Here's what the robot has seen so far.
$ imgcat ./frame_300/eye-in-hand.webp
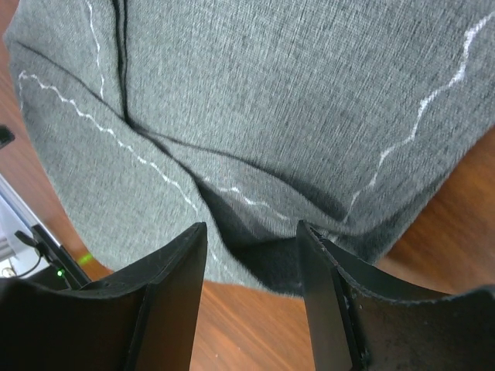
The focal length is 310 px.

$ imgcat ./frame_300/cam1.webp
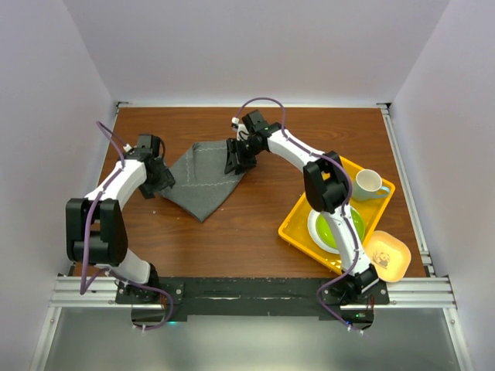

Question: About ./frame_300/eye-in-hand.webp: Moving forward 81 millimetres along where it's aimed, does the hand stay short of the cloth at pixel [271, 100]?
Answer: No.

